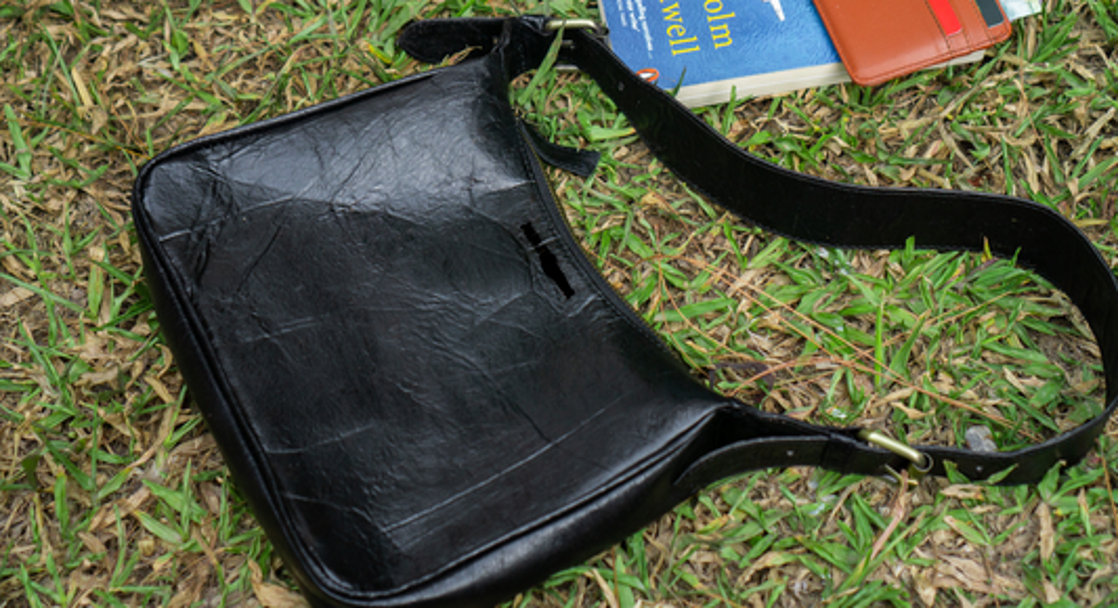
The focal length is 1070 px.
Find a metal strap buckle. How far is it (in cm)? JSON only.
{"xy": [900, 449], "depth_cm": 50.9}
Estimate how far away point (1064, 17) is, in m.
0.694
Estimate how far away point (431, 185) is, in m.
0.546
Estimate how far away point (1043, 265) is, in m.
0.613
